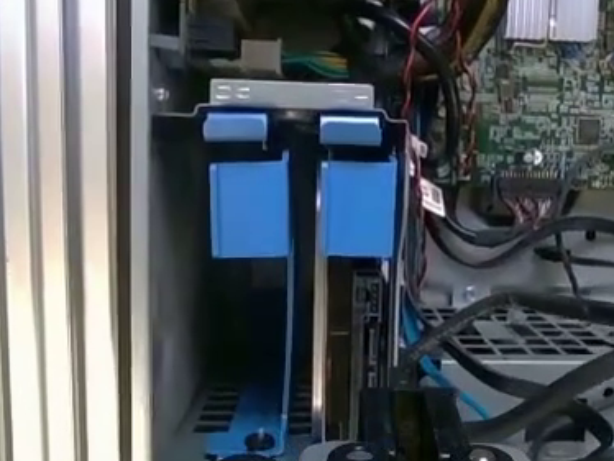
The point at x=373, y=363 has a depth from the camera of 189 mm.
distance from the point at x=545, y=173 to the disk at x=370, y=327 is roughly 165 mm
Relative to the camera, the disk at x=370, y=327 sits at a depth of 188 mm.
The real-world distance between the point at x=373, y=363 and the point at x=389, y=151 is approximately 61 mm.
